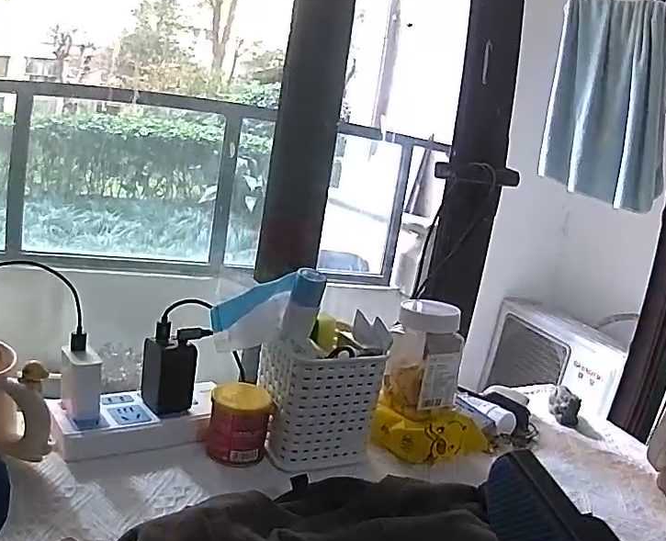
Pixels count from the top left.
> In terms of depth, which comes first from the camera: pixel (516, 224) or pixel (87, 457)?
pixel (87, 457)
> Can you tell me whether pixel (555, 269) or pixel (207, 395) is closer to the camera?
pixel (207, 395)
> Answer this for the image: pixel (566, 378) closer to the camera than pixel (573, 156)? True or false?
false
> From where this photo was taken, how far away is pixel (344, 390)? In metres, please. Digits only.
0.50
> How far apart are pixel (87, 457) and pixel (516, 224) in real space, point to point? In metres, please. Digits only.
2.31
